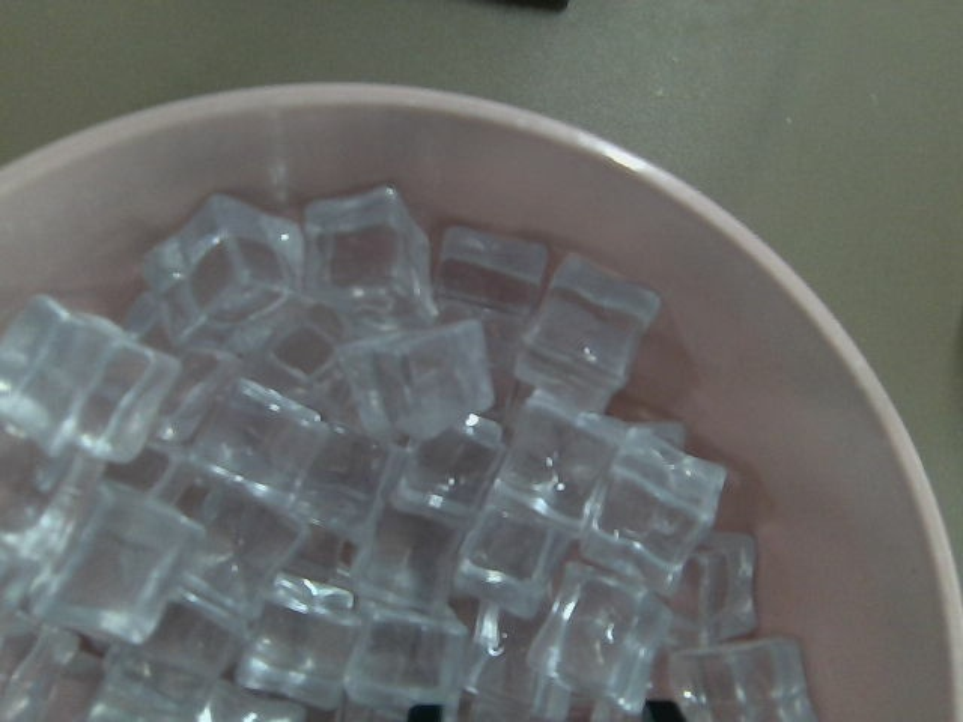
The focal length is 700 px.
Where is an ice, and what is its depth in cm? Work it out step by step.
Pixel: (82, 387)
Opposite edges: (46, 450), (105, 320)
Apparent size = sqrt((105 - 46)^2 + (450 - 320)^2) = 143 px
Physical size ≈ 2.6 cm
Depth = focal length * physical size / apparent size = 700 * 2.6 / 143 = 12.7 cm
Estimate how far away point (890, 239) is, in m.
0.238
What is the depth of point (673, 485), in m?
0.144
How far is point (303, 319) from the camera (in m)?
0.138
